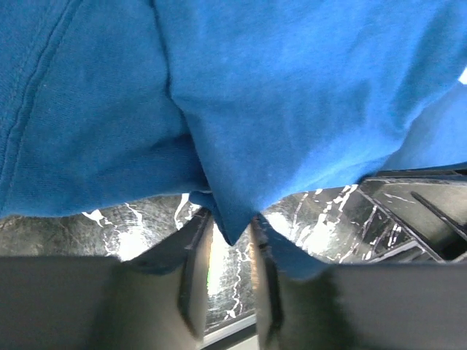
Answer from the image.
### Please report the left/right offset of the wrinkled blue cloth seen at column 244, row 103 from the gripper. I need it in metres.
0.006 to the right

### How far must I push the gripper forward so the fingertips line up with the wrinkled blue cloth (metres)? Digits only.
0.029

